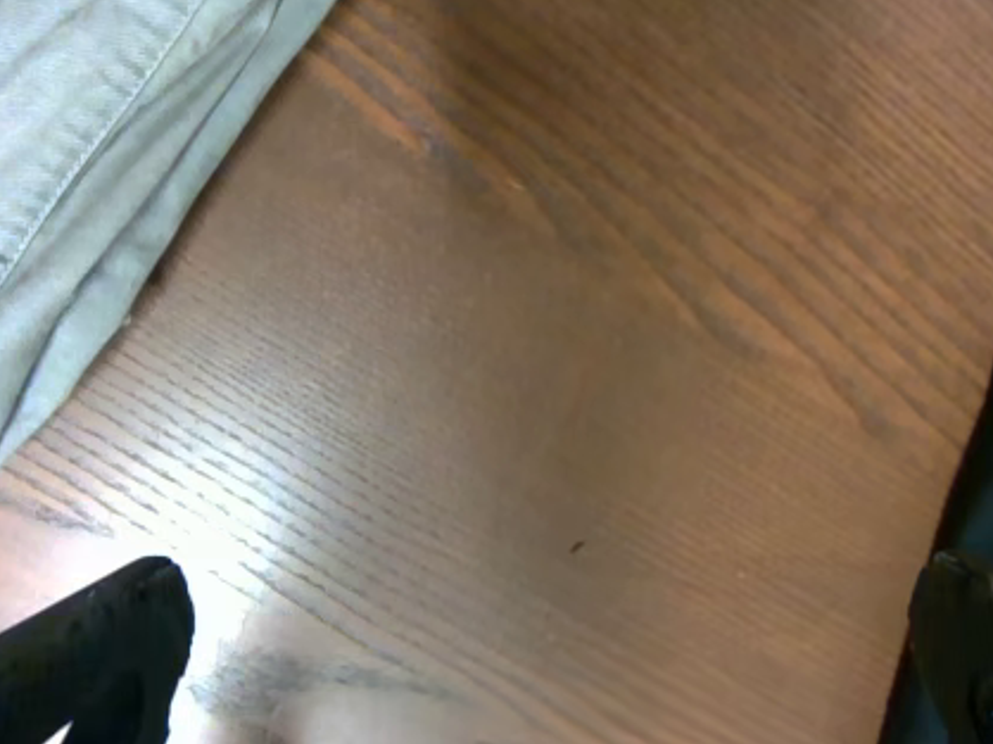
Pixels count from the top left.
In this picture, the khaki trousers seen at x=3, y=108 is left of the gripper or right?
left
How far past the fingertips, in the pointing direction, is the khaki trousers seen at x=3, y=108? (Unit: cm)
14.6 centimeters
In the gripper's camera frame: up or down to point at the khaki trousers seen at x=3, y=108?
up
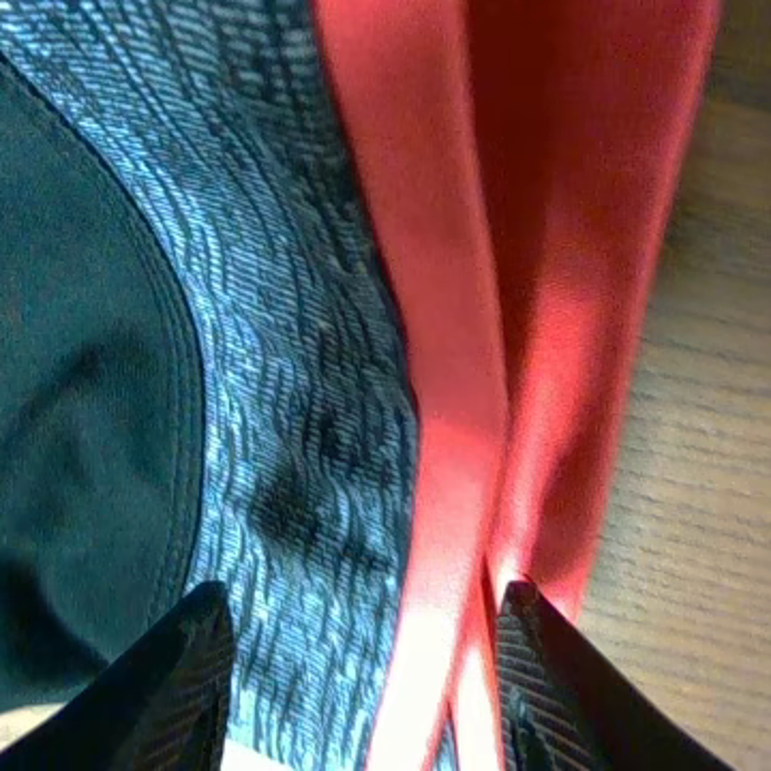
In this picture, the grey waistband seen at x=309, y=367 is left of the gripper or right?
left
How far past the fingertips, in the pointing direction, is the grey waistband seen at x=309, y=367? (Unit: cm)
4.6 centimeters
In the gripper's camera frame: up or down to point at the grey waistband seen at x=309, y=367?
up
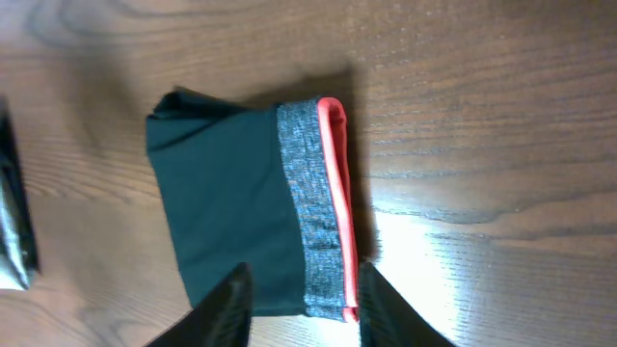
In this picture, the waistband seen at x=323, y=251 is left of the gripper or right?
right
How far past the fingertips, in the pointing direction, is the waistband seen at x=323, y=251? (Unit: cm)
13.1 centimeters
